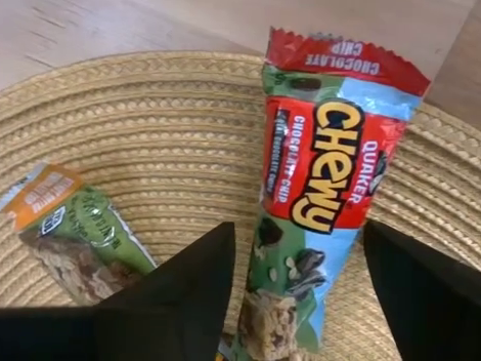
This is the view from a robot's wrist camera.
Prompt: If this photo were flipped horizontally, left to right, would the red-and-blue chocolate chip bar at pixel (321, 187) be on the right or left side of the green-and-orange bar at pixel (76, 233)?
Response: left

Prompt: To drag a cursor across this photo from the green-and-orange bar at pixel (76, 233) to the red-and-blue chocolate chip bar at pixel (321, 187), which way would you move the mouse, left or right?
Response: right

